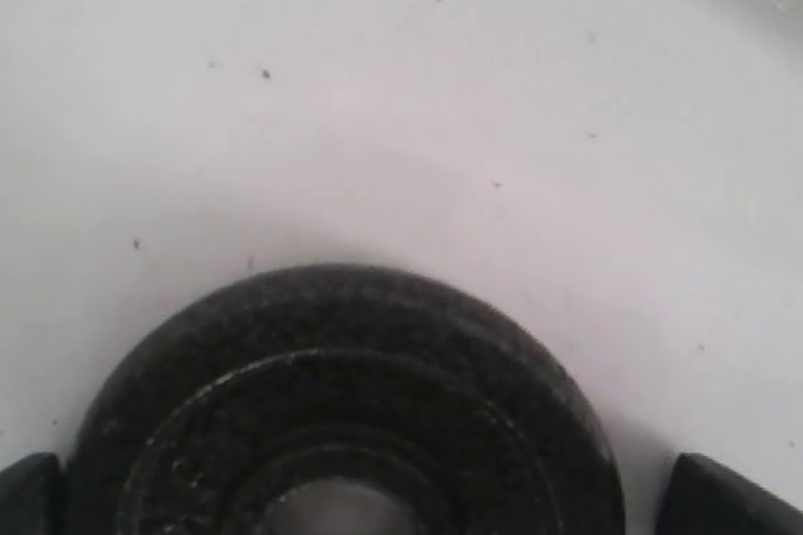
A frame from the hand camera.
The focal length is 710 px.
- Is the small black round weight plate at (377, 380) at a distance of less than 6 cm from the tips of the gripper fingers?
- Yes
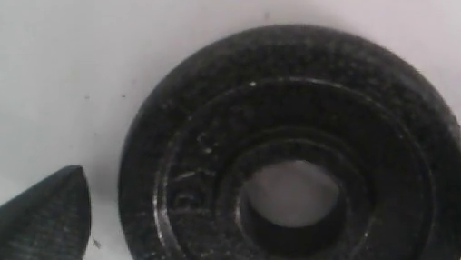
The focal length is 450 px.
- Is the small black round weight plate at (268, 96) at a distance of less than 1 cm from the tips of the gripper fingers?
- No
